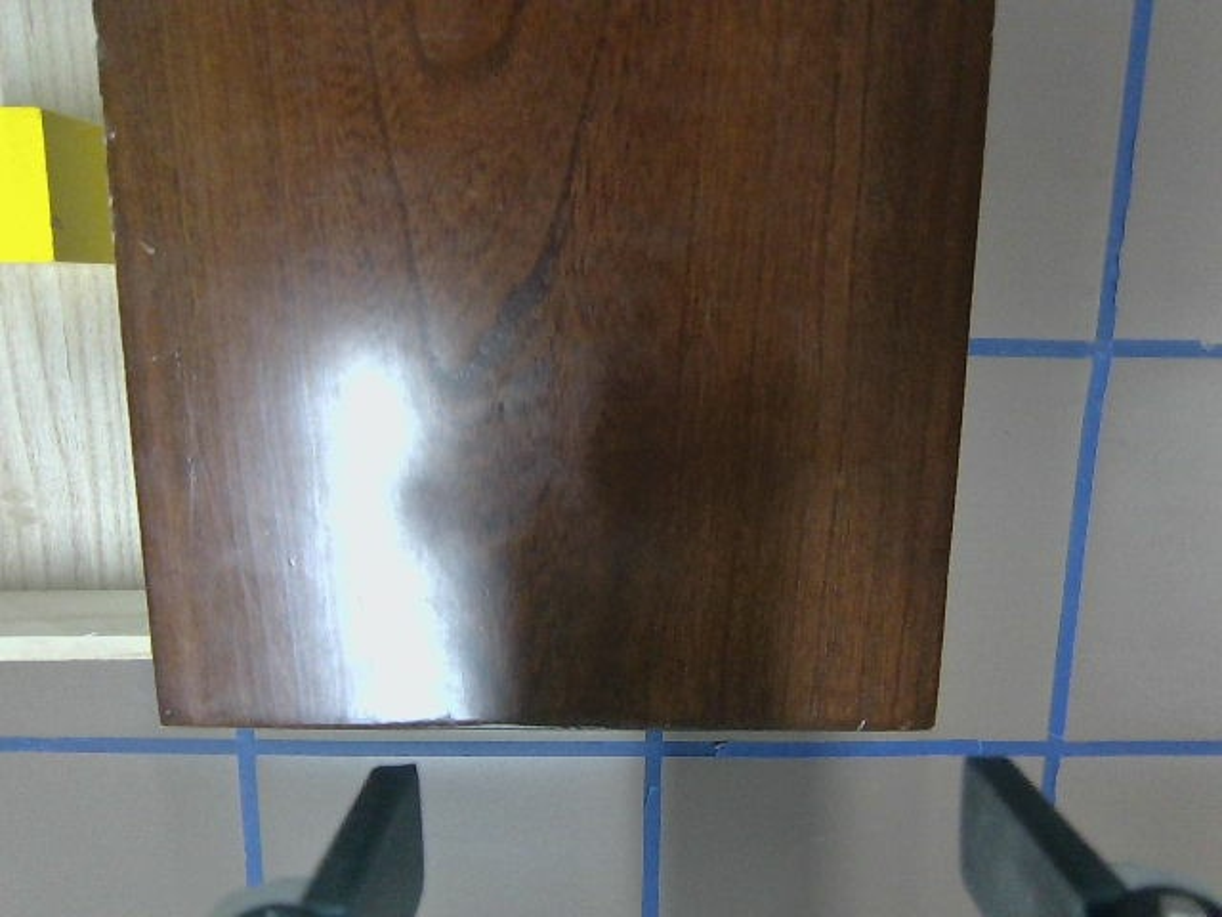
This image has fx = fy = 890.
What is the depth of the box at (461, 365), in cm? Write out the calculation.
Real size ≈ 25.5 cm
Edges: (126, 365), (963, 365)
Size in the image = 963 - 126 = 837 px
Depth = focal length · real size / size in the image = 890 · 25.5 / 837 = 27.1 cm
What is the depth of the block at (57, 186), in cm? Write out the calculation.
Real size ≈ 5.0 cm
Edges: (57, 113), (57, 260)
Size in the image = 260 - 113 = 147 px
Depth = focal length · real size / size in the image = 890 · 5.0 / 147 = 30.3 cm
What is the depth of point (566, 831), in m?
0.538
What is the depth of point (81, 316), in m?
0.351
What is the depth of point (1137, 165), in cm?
47.0
